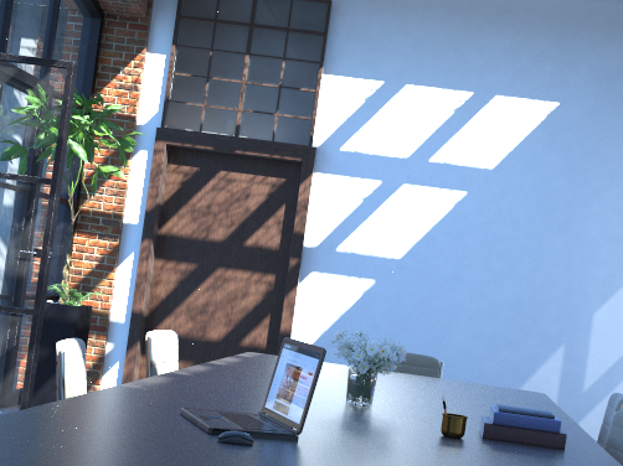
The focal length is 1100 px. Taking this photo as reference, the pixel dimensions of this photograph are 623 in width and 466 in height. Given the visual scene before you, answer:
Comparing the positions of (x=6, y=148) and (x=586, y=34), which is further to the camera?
(x=586, y=34)

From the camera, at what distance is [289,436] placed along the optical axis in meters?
3.21

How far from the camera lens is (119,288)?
9666 millimetres

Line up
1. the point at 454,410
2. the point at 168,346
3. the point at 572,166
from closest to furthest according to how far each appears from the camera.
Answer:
the point at 454,410, the point at 168,346, the point at 572,166

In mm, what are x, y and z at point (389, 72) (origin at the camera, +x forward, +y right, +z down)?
(9494, 670, -1378)

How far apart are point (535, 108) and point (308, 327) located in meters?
2.70

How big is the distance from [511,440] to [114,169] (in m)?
5.52

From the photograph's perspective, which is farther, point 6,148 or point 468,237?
point 468,237

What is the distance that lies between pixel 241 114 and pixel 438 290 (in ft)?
7.47

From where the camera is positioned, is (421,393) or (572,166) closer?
(421,393)

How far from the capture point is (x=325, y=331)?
9.42 m

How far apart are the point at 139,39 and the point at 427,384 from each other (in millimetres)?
4992

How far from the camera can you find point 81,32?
31.2 ft

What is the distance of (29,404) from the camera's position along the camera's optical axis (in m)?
7.00

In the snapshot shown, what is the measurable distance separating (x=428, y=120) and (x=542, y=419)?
5821mm

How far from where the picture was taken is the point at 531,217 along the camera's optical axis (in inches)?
365

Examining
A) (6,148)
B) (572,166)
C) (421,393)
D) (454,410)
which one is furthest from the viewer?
(572,166)

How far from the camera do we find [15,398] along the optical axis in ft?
23.0

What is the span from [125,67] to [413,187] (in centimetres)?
271

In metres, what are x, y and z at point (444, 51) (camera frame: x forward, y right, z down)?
(9.45, 1.15, -1.55)

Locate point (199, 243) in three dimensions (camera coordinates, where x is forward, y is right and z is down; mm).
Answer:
(9661, -975, 95)

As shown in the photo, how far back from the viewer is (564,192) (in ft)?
30.3

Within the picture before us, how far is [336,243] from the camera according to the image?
9458mm
